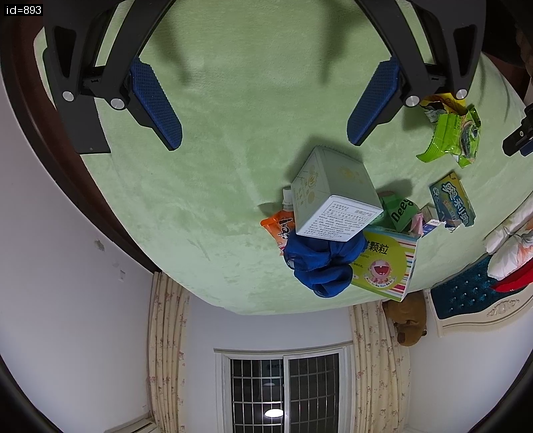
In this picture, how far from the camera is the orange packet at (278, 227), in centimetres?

25.8

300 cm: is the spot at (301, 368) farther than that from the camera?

nope

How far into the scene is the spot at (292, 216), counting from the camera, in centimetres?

24.2

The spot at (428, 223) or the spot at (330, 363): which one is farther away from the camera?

spot at (330, 363)

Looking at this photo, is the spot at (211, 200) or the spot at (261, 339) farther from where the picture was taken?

spot at (261, 339)

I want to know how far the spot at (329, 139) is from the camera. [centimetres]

17.8

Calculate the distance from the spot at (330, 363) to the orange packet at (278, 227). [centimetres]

259.4

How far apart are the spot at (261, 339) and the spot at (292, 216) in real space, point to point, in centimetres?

218.4

